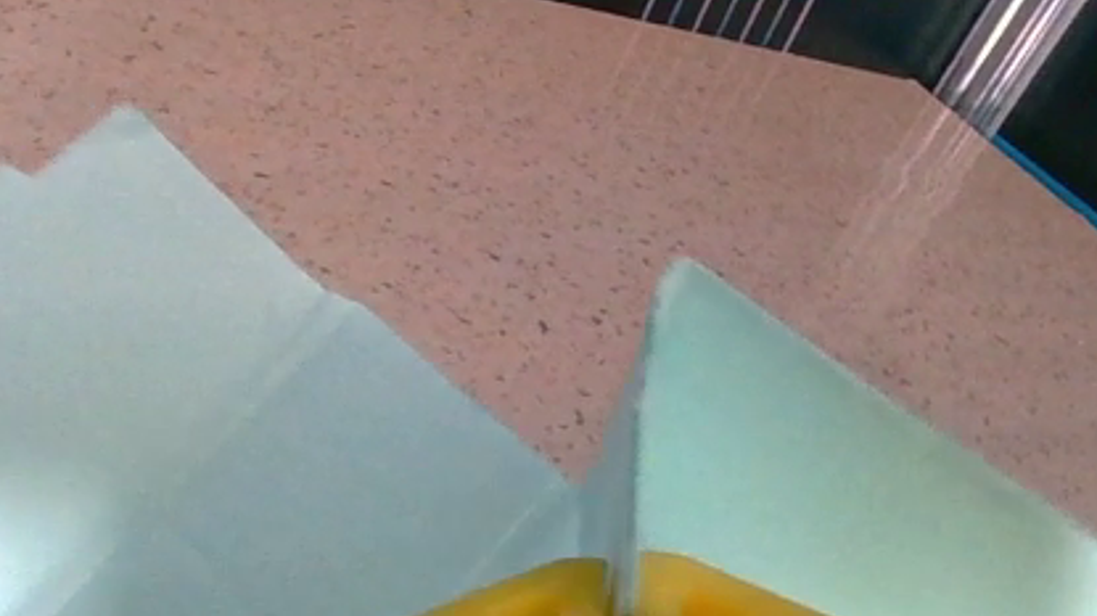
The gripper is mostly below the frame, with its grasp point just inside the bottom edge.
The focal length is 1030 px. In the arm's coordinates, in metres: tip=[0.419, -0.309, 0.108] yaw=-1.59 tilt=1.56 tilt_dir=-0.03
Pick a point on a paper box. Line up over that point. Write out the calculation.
Paper box: pixel (117, 471)
Going straight down, the gripper lands: below the picture
Gap right in the picture: about -0.064 m
Gap up in the picture: about 0.085 m
Picture right, in the arm's axes = (cos(yaw), sin(yaw)) = (cos(-1.59), sin(-1.59)) = (-0.019, -1.000)
Picture up, in the arm's axes = (-sin(yaw), cos(yaw)) = (1.000, -0.019)
Move = gap right * picture right + gap up * picture up = -0.064 * (-0.019, -1.000) + 0.085 * (1.000, -0.019) = (0.086, 0.062) m
New position = tip + move = (0.419, -0.309) + (0.086, 0.062) = (0.505, -0.247) m
Length of the move = sqrt(0.086^2 + 0.062^2) = 0.106 m
Lined up to begin with (within 0.02 m)? 0.106 >= 0.02, so no
